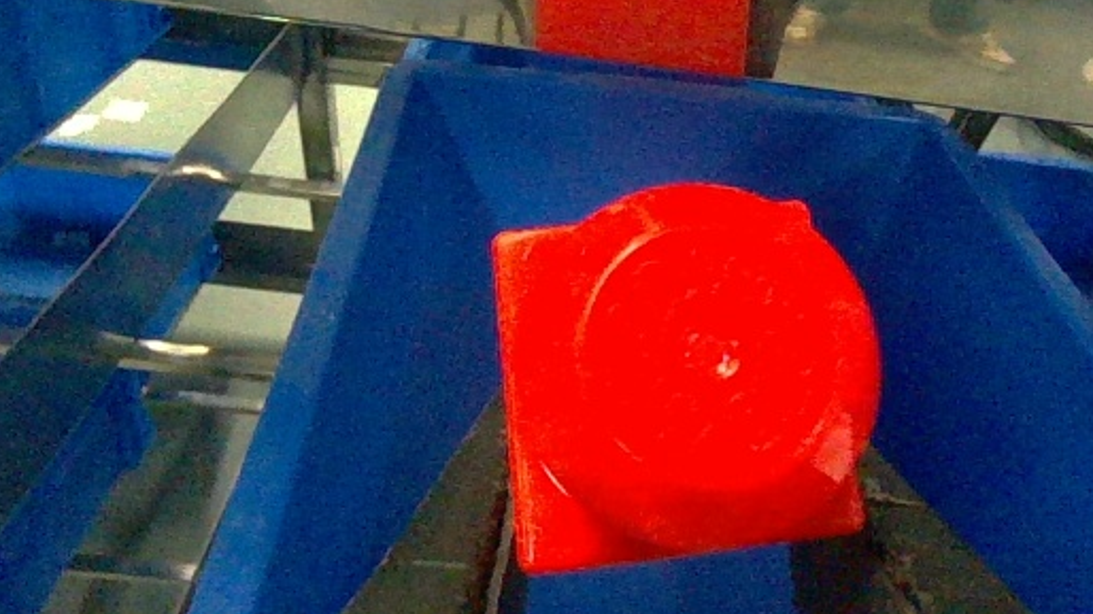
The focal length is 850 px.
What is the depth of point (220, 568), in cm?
23.6
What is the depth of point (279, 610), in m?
0.26
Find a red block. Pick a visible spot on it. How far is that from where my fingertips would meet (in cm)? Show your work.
Where the fingertips would meet: pixel (657, 413), depth ≈ 10.1 cm
Red block: pixel (690, 343), depth ≈ 6.8 cm
Ahead = object depth - fingertip depth = 6.8 - 10.1 = -3.3 cm
Right of the fingertips ≈ 0.0 cm
Down from the fingertips ≈ -1.3 cm
Distance = sqrt(ahead^2 + right^2 + down^2) = sqrt((-3.3)^2 + 0.0^2 + (-1.3)^2) = 3.5 cm
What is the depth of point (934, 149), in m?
0.53
